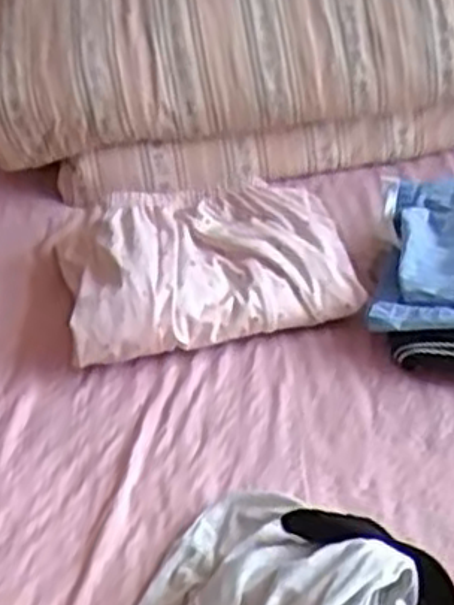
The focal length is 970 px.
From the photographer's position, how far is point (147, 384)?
2.919 feet

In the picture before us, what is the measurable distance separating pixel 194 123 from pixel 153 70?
0.073 metres

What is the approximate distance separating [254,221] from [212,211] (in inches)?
2.45

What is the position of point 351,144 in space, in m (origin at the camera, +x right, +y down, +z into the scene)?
(0.145, -0.183, 1.140)

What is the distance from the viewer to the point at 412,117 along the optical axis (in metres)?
1.160

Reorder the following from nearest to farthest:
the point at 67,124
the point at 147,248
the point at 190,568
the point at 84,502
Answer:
1. the point at 190,568
2. the point at 84,502
3. the point at 147,248
4. the point at 67,124

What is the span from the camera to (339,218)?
3.524 feet

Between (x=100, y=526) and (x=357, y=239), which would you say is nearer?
(x=100, y=526)

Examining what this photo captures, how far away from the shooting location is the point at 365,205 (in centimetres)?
110.8

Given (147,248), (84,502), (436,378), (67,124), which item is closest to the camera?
(84,502)

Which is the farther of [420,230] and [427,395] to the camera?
[420,230]

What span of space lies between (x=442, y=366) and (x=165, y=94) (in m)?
0.463

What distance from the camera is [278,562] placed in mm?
631

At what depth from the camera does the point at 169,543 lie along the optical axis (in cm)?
72.8

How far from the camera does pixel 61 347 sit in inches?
36.65

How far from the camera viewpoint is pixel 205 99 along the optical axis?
3.750 ft

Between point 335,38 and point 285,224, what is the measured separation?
29.4 cm

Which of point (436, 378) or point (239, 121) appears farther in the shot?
point (239, 121)

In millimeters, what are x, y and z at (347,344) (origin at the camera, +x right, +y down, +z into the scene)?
(112, 39, 904)

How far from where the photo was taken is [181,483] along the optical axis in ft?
2.558

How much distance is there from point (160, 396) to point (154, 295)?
0.093m

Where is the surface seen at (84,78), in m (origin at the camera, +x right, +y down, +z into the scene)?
(-0.157, -0.246, 1.100)

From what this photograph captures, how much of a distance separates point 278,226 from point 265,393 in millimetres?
175
